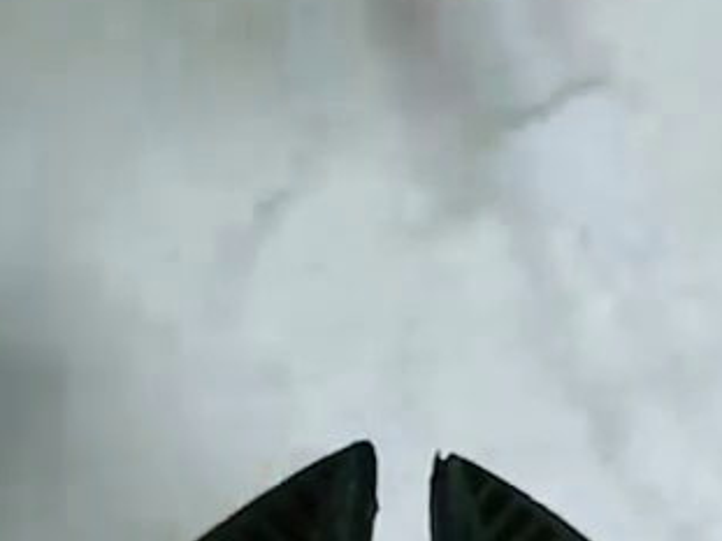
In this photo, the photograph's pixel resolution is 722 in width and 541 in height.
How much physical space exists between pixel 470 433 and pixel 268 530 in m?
0.08

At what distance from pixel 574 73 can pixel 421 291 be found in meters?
0.05

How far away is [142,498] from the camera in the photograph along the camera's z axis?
19.9 cm

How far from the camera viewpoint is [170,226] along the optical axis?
0.630 feet

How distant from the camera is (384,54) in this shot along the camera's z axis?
0.613 feet

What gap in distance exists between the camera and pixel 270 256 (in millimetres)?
192

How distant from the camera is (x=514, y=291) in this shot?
0.19 m

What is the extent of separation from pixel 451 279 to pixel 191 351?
0.05 m

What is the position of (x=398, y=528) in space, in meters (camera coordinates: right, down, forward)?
(0.007, 0.050, 0.200)

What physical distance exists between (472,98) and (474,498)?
0.277 ft

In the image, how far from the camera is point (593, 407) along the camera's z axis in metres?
0.19

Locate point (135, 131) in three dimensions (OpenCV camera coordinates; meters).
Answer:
(-0.039, -0.024, 0.190)

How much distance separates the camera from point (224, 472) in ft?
0.65

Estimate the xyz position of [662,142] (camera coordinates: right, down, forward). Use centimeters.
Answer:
(5.4, -2.3, 18.7)

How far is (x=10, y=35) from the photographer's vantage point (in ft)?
0.62

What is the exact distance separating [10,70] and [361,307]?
0.07 metres

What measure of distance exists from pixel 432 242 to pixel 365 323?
0.02 meters

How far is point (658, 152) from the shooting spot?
187mm
